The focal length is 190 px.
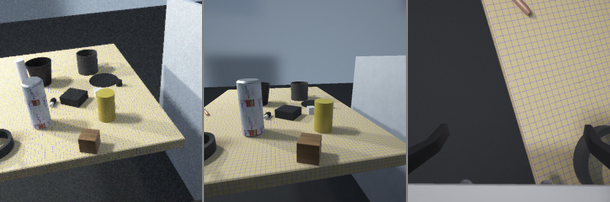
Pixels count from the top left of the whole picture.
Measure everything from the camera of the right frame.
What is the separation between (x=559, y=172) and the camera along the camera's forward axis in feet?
0.767

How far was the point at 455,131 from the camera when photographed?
2.891 feet

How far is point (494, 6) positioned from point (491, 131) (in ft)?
2.333

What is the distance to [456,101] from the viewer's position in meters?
0.891

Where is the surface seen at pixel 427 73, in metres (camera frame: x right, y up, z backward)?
(-0.363, 0.122, -0.887)

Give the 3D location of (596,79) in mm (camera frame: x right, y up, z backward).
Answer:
(122, 29, -248)

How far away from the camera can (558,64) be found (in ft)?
0.800

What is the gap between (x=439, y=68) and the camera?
0.894 meters

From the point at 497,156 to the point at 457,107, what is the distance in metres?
0.289

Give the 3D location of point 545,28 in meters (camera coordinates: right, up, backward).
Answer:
(0.049, 0.096, -0.245)

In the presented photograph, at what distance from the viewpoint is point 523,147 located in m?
0.907

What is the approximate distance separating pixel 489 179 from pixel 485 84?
0.443 metres

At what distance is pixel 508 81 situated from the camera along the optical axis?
0.237m

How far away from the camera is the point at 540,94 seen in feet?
0.782

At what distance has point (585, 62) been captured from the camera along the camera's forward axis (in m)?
0.248
